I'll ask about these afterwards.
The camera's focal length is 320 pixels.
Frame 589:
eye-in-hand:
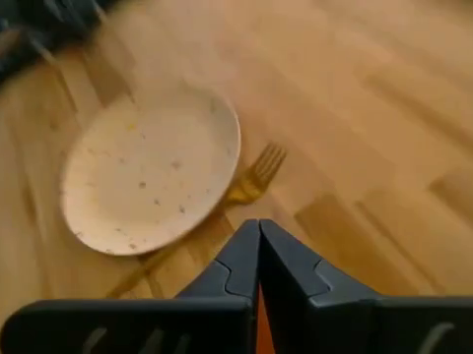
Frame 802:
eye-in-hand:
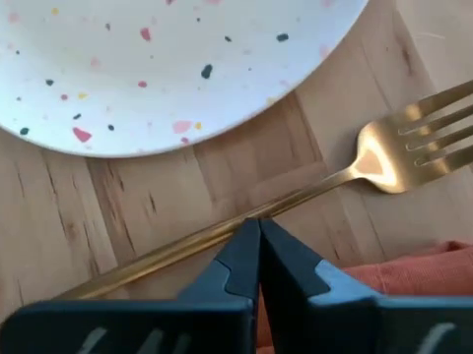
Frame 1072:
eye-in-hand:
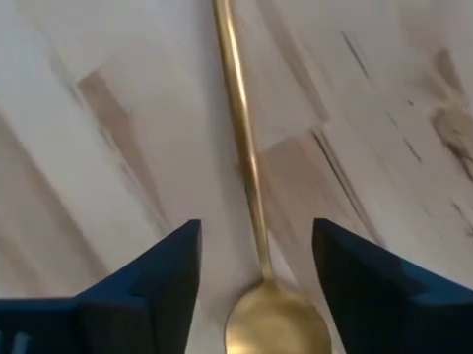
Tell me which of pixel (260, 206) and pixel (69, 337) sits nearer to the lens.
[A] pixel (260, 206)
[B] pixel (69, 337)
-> B
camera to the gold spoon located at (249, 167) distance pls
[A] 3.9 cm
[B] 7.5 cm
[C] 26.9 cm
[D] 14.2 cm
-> D
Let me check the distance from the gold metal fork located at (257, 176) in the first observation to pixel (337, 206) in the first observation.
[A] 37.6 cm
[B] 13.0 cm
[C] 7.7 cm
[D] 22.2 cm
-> C
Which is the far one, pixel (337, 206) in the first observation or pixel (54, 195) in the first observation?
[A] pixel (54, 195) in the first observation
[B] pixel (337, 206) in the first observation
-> A
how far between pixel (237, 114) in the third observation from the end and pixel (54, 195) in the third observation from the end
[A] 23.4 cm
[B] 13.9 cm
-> A
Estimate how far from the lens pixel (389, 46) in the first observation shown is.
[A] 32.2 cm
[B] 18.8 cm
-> A
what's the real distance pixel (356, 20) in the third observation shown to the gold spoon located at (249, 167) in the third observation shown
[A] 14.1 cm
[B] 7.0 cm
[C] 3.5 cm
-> B
